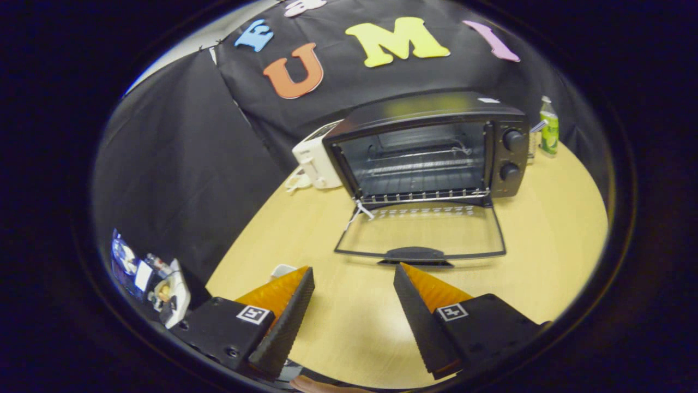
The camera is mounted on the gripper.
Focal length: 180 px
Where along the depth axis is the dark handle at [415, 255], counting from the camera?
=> 8.6 inches.
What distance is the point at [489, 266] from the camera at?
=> 6.3 inches.
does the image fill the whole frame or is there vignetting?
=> No, it's a fisheye view with heavy black vignetting around the edges.
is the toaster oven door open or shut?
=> Open, folded down
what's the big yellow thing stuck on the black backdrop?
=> A letter M
